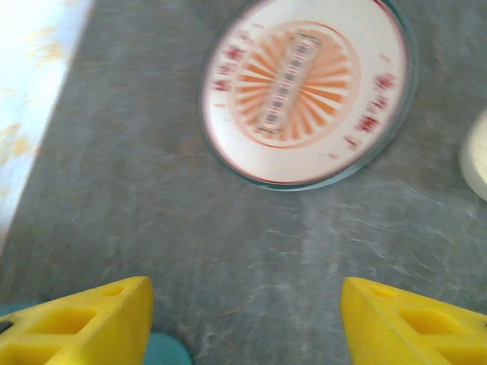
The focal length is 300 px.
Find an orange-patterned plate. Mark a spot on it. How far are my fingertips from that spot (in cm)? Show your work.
Where the fingertips would meet: at (247, 291), depth: about 9.3 cm
Orange-patterned plate: at (304, 87), depth: about 25.1 cm
Forward = object depth - fingertip depth = 25.1 - 9.3 = 15.8 cm
Right of the fingertips: about 4.9 cm
Down from the fingertips: about -11.4 cm
Total distance = sqrt(forward^2 + right^2 + down^2) = sqrt(15.8^2 + 4.9^2 + (-11.4)^2) = 20.1 cm
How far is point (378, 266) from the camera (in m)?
0.21
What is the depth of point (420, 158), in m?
0.21
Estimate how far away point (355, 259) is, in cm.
22.1
